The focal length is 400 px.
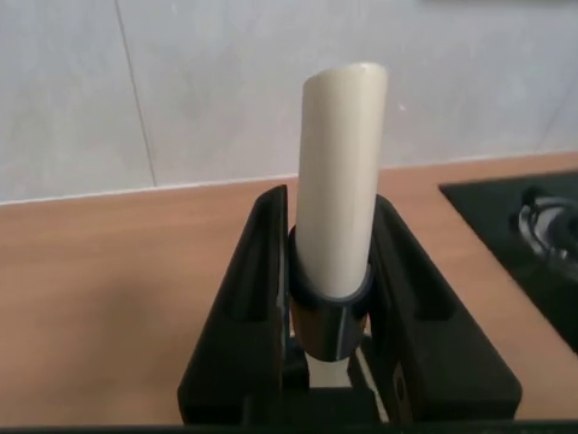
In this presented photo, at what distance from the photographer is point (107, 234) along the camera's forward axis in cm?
58.7

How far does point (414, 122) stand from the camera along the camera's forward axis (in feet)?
2.280

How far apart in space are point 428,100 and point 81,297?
0.613m

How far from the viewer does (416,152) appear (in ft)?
2.413

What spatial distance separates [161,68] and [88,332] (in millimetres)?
366

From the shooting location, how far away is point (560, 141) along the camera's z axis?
83.9 centimetres

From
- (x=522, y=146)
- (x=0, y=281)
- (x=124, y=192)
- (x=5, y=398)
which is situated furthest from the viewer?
(x=522, y=146)

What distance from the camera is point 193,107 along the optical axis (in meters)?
0.613

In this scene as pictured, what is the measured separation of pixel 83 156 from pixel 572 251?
741 mm

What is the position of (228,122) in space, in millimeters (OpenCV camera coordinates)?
(-100, -155, 645)

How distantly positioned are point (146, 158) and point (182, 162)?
58mm

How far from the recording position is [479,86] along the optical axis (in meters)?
0.683

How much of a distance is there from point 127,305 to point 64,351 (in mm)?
84

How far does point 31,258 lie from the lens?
53.9 cm

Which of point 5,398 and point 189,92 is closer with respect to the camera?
point 5,398

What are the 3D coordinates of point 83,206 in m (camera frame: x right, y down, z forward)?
(-0.328, -0.017, 0.627)

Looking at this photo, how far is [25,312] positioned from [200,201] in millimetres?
290

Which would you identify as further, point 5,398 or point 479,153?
point 479,153

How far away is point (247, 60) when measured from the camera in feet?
1.910

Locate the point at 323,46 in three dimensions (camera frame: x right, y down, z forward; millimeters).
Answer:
(51, -256, 589)

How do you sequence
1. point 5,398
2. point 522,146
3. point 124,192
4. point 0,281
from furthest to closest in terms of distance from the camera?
1. point 522,146
2. point 124,192
3. point 0,281
4. point 5,398

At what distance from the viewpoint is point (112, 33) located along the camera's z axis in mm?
518

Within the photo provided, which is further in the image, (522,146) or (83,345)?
(522,146)
